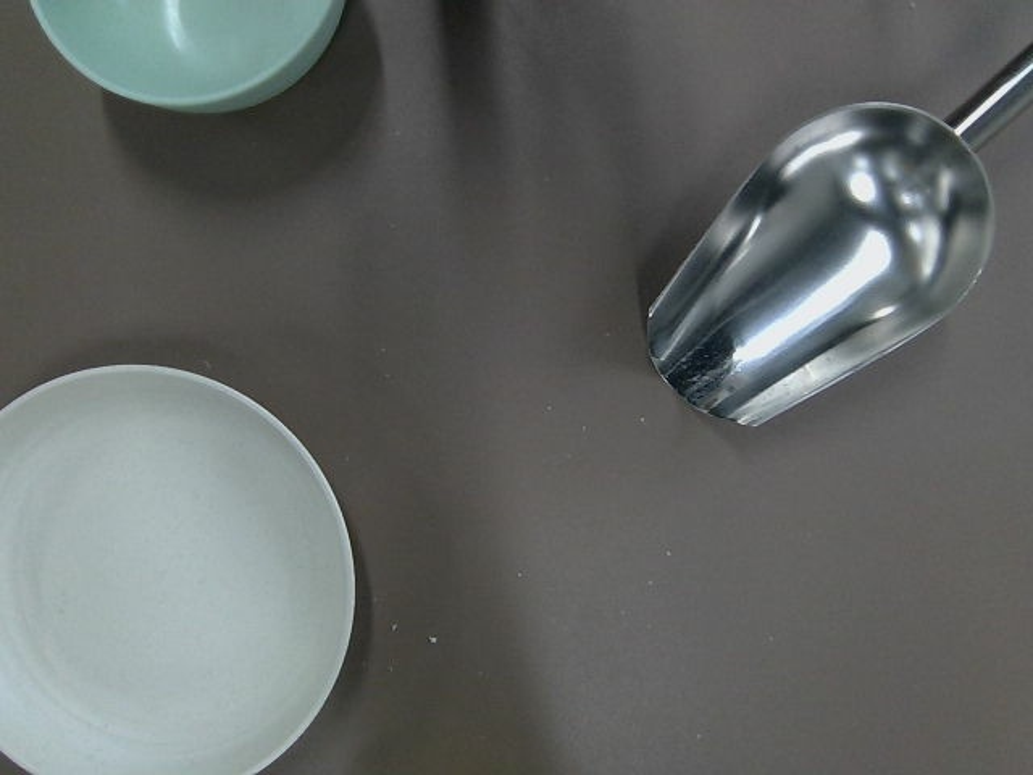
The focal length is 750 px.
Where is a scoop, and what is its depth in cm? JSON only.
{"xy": [856, 238], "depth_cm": 31.8}
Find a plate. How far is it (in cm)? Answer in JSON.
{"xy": [178, 573], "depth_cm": 35.6}
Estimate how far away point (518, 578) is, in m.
0.351
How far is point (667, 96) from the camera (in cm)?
34.5
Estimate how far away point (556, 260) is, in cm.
34.8
